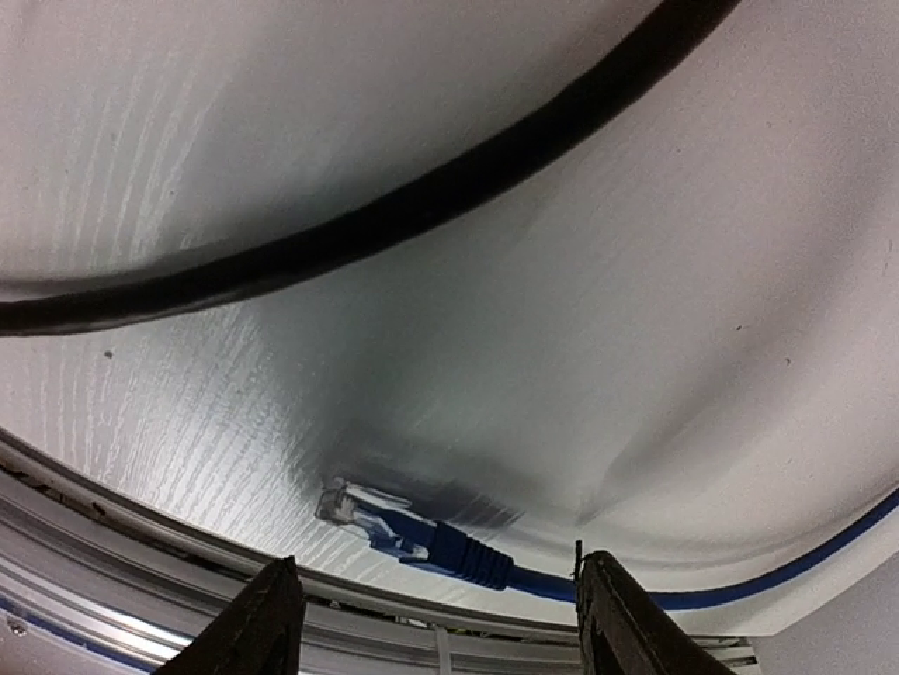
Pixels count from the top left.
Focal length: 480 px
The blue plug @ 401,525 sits 18 mm from the gripper's fingertips.
